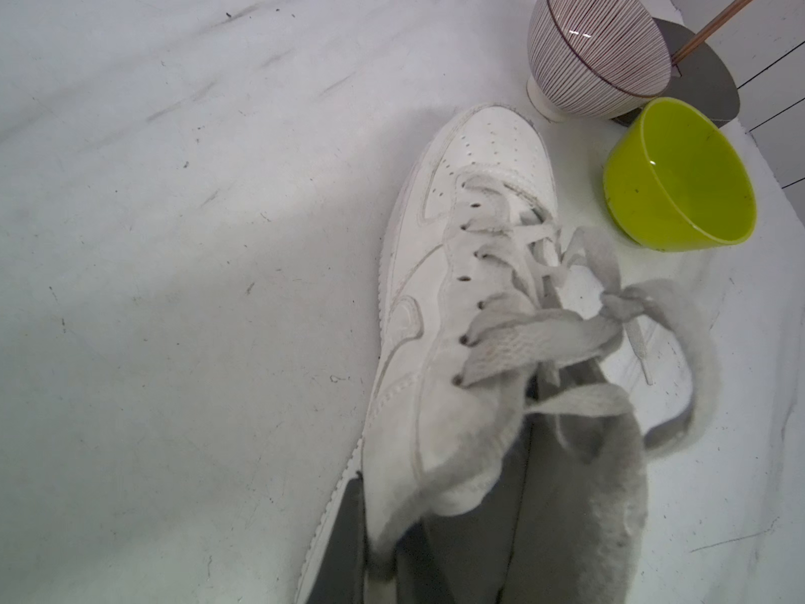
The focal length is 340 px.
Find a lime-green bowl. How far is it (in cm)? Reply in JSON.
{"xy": [679, 178], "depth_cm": 28.6}
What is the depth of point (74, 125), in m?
0.165
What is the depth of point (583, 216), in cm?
26.3
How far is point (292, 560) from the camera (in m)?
0.146
